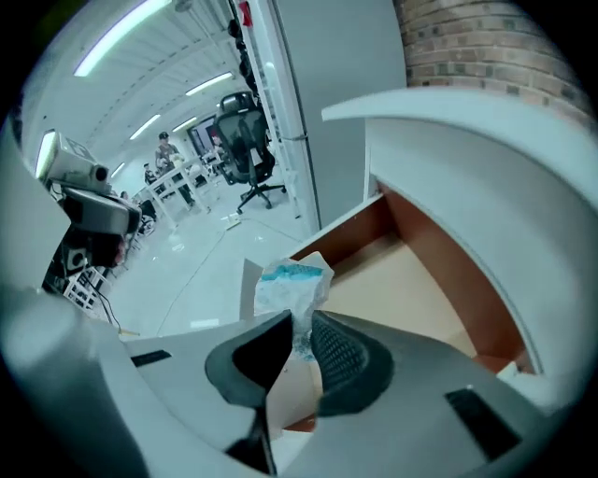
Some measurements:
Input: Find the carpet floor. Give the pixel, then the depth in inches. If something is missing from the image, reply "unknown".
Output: unknown
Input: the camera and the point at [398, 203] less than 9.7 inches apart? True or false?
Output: true
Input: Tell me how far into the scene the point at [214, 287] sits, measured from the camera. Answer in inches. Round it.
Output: 38
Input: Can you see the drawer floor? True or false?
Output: true
